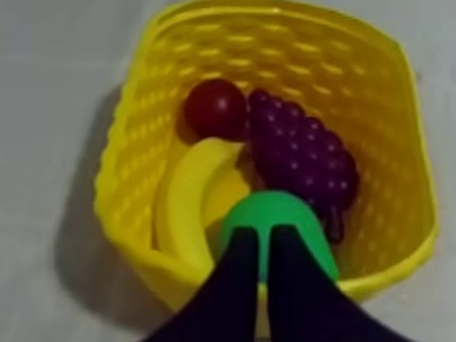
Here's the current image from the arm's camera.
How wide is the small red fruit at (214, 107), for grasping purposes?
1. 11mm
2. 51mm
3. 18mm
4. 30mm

2.

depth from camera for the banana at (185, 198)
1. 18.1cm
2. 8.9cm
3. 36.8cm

3.

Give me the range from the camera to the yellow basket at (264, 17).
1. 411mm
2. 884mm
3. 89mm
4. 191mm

1.

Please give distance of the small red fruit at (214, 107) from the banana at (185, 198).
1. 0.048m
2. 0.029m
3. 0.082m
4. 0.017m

3.

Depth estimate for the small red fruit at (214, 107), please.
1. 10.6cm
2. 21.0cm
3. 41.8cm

3.

